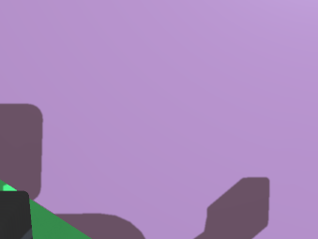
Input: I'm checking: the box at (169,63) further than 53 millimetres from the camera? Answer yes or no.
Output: Yes
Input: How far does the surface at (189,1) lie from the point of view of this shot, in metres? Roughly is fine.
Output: Around 0.12 metres
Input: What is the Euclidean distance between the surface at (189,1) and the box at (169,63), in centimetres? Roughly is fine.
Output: Around 2 centimetres
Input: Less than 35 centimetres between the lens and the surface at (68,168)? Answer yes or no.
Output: Yes
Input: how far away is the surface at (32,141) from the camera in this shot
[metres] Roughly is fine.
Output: Around 0.14 metres
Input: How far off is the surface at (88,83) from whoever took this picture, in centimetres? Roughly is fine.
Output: Around 13 centimetres
